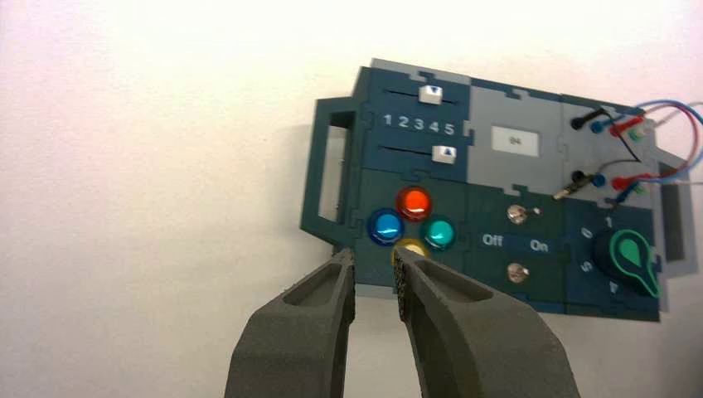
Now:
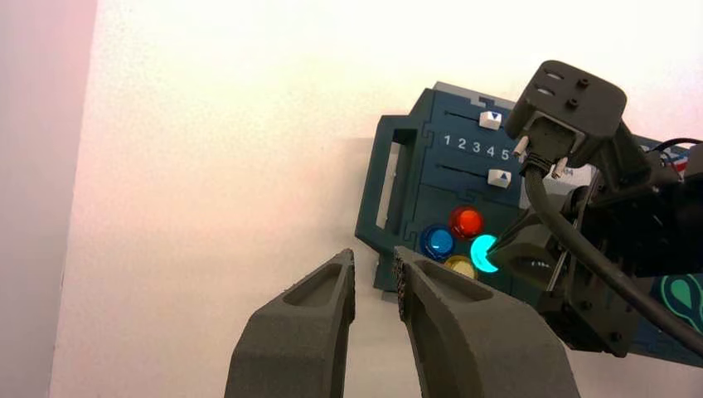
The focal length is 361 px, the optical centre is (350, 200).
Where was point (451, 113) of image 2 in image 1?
[389, 90]
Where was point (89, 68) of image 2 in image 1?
out of view
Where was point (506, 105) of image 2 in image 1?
[446, 77]
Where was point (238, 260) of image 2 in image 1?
[183, 266]
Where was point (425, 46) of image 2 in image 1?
[365, 22]
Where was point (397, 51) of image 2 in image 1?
[335, 30]
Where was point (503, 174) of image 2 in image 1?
[447, 150]
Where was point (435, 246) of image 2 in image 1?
[382, 231]
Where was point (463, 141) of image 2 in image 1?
[404, 119]
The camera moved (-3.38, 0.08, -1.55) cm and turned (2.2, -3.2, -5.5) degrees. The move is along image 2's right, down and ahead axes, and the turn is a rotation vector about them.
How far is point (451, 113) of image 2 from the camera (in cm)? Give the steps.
Same point in image 1: (389, 90)
Lens distortion: small
With the camera's turn undone = (389, 90) rotated by (-2.2, 3.2, 5.5) degrees = (419, 109)
Parallax in x = 419 − 451 = -32 px
Pixels from centre = 419 − 350 = 69 px
Depth = (focal length × move right − pixels from centre × move ahead) ÷ parallax = (361 × (-3.38) − 69 × (-1.55)) ÷ (-32) = (-1220.18 − (-106.95)) ÷ (-32) = -1113.23 ÷ (-32) = 34.8 cm
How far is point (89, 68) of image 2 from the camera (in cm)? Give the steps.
Same point in image 1: out of view, so can't triangulate
Depth ≈ 40.1 cm
